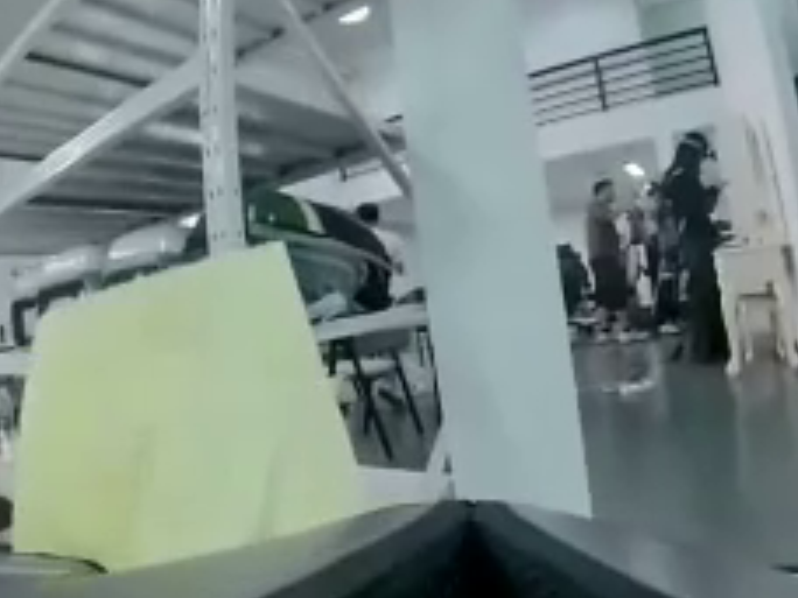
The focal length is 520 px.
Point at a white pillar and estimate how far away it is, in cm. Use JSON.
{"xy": [484, 267], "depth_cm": 102.8}
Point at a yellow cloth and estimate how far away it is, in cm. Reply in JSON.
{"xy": [134, 389], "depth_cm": 13.2}
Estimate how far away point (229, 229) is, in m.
0.692
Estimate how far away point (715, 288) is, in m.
3.333
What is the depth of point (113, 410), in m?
0.130
